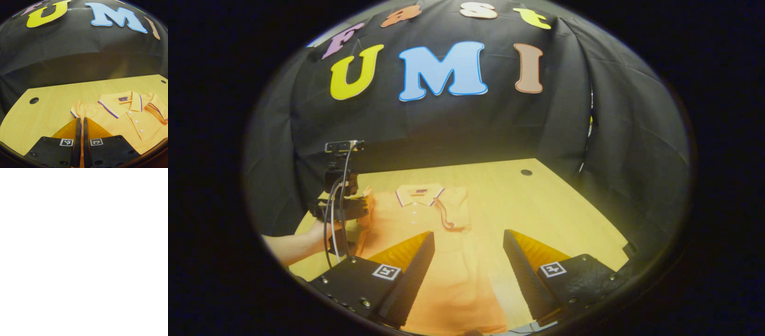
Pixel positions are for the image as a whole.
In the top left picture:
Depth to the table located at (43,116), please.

~26.5 centimetres

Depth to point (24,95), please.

~43.3 centimetres

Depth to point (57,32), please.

~28.9 centimetres

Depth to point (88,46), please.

~35.4 centimetres

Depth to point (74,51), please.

~36.6 centimetres

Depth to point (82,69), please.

~44.2 centimetres

